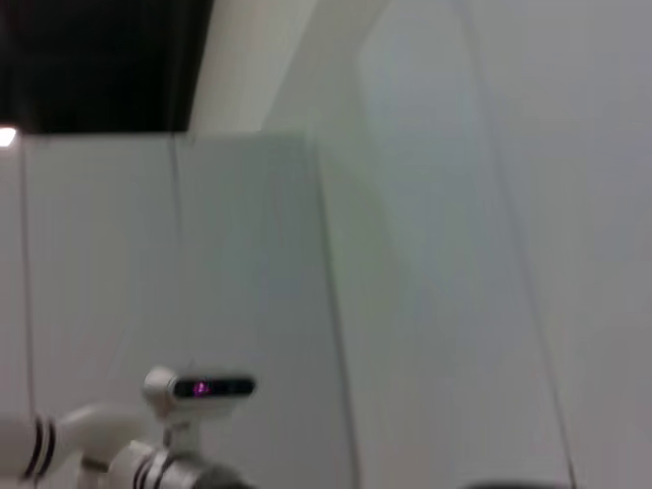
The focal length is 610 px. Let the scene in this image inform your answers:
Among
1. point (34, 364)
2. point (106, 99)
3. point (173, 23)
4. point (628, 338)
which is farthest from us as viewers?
point (106, 99)

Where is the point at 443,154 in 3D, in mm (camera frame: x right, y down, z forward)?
(179, -149, 998)

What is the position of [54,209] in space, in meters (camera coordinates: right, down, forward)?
(-0.703, -0.094, 1.571)

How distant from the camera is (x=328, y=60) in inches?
58.31

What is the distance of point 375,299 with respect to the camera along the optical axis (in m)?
1.306

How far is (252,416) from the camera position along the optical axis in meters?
1.506

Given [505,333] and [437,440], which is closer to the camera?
[505,333]

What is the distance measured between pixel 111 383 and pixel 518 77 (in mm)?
1161

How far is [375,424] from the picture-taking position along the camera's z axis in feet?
4.487

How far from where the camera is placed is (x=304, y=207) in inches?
65.09

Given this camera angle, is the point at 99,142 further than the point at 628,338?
Yes

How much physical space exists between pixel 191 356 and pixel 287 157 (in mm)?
587

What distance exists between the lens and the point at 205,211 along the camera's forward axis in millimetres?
1622

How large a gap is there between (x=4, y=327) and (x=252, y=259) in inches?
23.83

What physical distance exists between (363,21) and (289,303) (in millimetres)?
702

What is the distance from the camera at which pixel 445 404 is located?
1043 mm

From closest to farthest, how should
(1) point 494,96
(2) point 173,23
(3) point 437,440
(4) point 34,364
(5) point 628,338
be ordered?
(5) point 628,338 < (1) point 494,96 < (3) point 437,440 < (4) point 34,364 < (2) point 173,23

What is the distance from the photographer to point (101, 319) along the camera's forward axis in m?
1.519

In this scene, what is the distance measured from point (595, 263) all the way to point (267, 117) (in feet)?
5.008

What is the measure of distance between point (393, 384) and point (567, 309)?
552mm

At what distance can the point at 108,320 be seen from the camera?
4.987 ft

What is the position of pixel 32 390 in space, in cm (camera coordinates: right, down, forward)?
(-70.6, 33.9, 146.2)

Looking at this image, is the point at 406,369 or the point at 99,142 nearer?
the point at 406,369
